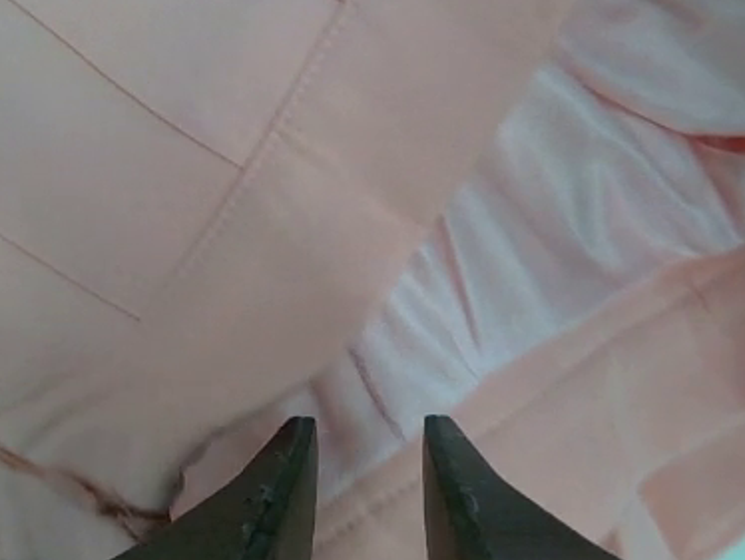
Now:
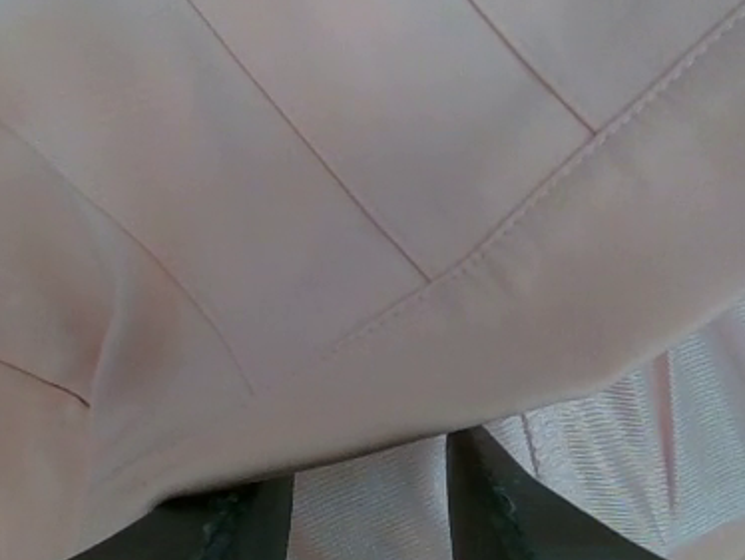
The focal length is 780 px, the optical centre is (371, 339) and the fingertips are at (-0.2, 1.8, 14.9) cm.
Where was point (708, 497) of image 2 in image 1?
[507, 328]
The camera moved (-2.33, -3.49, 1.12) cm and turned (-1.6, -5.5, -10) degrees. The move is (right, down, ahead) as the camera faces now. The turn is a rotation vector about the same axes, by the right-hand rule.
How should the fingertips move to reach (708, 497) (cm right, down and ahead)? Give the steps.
In image 1: (507, 328)
Lens distortion: small
With the camera's turn undone = (507, 328) rotated by (1.6, 5.5, 10) degrees = (587, 337)
Parallax in y = 337 - 497 = -160 px
Pixels from centre = 337 - 339 = -2 px
Depth = (focal length * move down - pixels from centre * move ahead) / parallax = (780 * (-3.49) - (-2) * 1.12) / (-160) = (-2722.2 - (-2.24)) / (-160) = -2719.96 / (-160) = 17.0 cm
Right of the camera = (x - centre x) * depth / focal length = (708 - 371) * 17.0 / 780 = 7.3 cm
Down from the camera = (y - centre y) * depth / focal length = (497 - 339) * 17.0 / 780 = 3.4 cm
Offset = (right, down, depth) - fingertips = (7.3, 3.4, 17.0) - (-0.2, 1.8, 14.9) = (7.5, 1.6, 2.1) cm
Would the fingertips close on that exact spot? no
